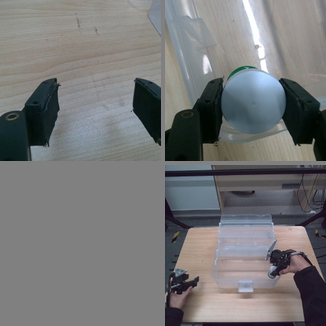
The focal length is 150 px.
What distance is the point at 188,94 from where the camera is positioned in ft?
0.664

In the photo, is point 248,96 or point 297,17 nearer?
point 248,96

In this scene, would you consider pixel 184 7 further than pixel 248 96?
Yes

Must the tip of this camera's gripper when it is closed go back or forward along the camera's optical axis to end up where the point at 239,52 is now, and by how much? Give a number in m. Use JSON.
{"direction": "forward", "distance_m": 0.091}

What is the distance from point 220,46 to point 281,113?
144mm

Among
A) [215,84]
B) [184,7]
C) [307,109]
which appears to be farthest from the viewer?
[184,7]

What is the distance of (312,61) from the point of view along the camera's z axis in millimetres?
211

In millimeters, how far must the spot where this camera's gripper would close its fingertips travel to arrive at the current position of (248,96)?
27

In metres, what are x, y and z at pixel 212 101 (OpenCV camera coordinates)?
(-0.017, 0.010, 0.073)

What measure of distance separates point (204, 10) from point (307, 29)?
0.147 m

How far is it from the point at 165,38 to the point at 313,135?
0.686ft

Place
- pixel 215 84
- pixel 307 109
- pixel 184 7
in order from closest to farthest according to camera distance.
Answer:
pixel 307 109 < pixel 215 84 < pixel 184 7

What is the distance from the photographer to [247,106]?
0.283ft

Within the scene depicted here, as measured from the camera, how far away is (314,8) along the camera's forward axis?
208mm

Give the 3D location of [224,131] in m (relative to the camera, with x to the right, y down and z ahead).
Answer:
(-0.030, 0.074, 0.207)

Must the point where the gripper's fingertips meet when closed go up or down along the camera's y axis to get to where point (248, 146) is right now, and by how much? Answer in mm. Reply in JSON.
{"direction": "down", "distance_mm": 89}

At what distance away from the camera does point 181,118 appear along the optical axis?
6.5 centimetres

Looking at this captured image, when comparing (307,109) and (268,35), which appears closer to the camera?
(307,109)

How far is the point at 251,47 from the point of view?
0.205 metres

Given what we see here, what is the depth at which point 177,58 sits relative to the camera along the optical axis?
20.0 cm

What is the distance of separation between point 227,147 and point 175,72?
13.1 cm

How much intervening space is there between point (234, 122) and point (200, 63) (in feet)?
0.447

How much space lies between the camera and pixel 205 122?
73 millimetres

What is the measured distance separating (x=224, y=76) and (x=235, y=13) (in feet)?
0.289

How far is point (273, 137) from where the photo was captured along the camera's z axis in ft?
0.696

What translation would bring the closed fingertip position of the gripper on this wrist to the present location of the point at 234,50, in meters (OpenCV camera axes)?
(-0.019, -0.049, 0.091)

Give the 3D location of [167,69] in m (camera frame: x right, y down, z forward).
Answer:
(-0.110, -0.016, 0.200)
